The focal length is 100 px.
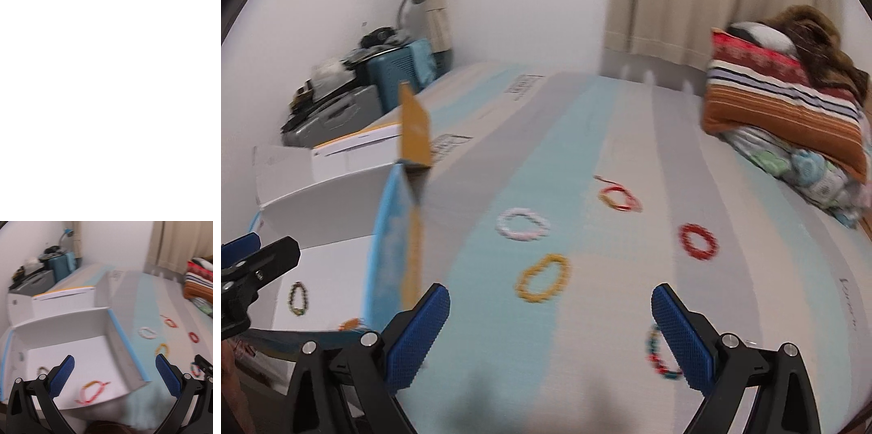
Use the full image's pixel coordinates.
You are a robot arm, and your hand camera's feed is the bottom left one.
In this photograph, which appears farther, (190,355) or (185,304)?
(185,304)

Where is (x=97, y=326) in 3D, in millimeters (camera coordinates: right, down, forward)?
(-30, -2, 335)

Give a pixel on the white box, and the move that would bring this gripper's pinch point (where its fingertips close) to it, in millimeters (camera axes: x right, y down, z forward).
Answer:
[63, 325], offset (-143, -42, 159)

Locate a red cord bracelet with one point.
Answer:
[93, 391]

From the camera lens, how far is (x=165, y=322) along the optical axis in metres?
0.451

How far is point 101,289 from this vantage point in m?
0.376

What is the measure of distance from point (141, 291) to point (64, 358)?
679 mm

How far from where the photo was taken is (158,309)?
53.9 cm

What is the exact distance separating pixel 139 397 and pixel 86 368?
0.176 m

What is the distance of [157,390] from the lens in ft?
0.747

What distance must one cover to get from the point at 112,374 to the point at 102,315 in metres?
0.179

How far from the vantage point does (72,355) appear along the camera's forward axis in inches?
12.13

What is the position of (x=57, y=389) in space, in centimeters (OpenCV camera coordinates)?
(-4.3, 5.2, 6.8)

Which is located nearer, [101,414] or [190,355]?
[101,414]

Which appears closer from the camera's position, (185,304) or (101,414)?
(101,414)

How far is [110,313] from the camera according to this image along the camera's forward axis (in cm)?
28.6

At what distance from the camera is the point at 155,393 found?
0.730 feet

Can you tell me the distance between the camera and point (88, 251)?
3.291 ft

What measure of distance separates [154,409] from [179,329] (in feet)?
1.300
